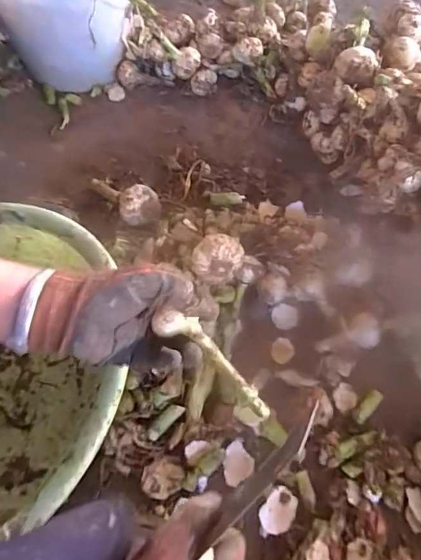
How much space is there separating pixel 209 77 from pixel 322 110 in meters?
0.245

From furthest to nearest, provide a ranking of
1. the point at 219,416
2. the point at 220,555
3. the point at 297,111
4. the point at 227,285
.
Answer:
the point at 297,111
the point at 227,285
the point at 219,416
the point at 220,555

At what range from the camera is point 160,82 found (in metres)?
0.784

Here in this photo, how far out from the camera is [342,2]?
91.3 centimetres

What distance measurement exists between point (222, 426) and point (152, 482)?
3.49 inches

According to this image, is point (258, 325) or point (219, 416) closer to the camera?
point (219, 416)

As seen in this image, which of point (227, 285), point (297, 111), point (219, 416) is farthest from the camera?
point (297, 111)

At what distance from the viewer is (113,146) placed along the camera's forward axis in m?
0.743

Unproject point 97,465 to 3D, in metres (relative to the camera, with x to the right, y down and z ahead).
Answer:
(-0.112, 0.185, 0.532)

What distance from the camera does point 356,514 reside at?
1.590 ft

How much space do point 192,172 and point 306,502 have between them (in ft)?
1.514

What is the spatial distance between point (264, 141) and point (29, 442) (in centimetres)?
53.6

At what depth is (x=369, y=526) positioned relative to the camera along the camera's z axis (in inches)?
18.79

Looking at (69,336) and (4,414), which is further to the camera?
(4,414)

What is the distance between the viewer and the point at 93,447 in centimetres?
42.9

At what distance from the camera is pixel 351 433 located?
522 mm

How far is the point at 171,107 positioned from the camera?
2.557 ft

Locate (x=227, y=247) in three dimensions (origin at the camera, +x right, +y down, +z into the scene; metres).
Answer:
(0.024, -0.046, 0.545)

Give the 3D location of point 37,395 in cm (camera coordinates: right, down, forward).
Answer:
(-18.8, 11.9, 56.3)

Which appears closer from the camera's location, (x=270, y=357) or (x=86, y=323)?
(x=86, y=323)

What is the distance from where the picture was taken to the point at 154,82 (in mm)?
783

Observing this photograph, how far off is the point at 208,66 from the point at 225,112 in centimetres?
9.5

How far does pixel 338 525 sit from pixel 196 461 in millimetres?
159
